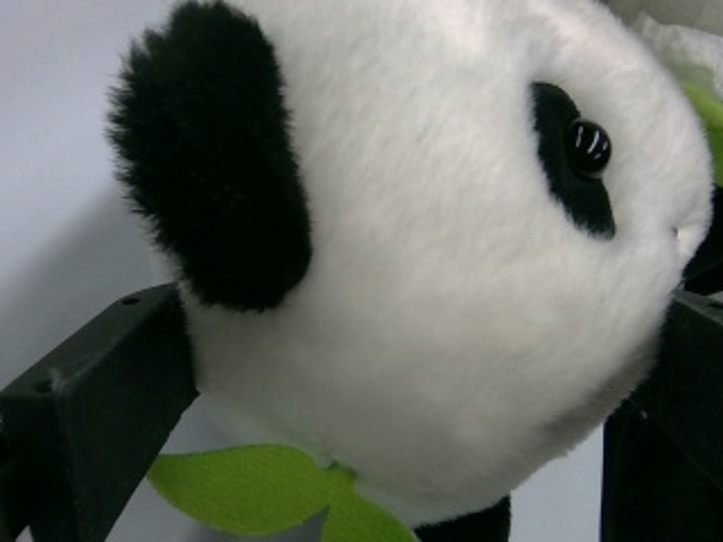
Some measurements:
The range from the camera to the surface at (369, 493) is 9.1 centimetres.
The direct distance between the surface at (89, 287) and the surface at (265, 46) works out to 10.2 centimetres.
As for the surface at (457, 224) and the surface at (89, 287), the farther away is the surface at (89, 287).
Seen from the camera, the surface at (265, 46) lies at a depth of 8.2 centimetres.
Straight-line distance, the surface at (267, 461) to the surface at (457, 224): 5.5 centimetres.
The surface at (396, 475) is at a depth of 10.2 centimetres.
The surface at (267, 461) sits 8.9 centimetres from the camera.
The surface at (577, 405) appears at a camera distance of 9.8 centimetres.
